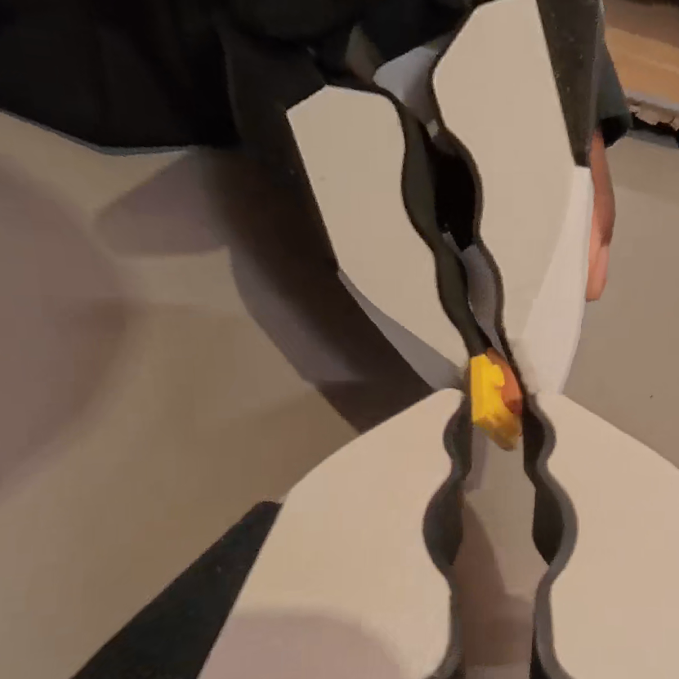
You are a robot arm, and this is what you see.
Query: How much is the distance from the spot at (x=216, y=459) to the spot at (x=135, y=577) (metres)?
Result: 0.039
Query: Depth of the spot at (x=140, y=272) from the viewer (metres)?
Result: 0.255
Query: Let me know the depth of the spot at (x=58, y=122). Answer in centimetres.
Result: 29.9
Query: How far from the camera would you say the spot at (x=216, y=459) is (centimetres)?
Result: 20.5
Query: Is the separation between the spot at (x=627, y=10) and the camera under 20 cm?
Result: no
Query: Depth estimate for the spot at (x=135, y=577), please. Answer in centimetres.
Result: 18.1
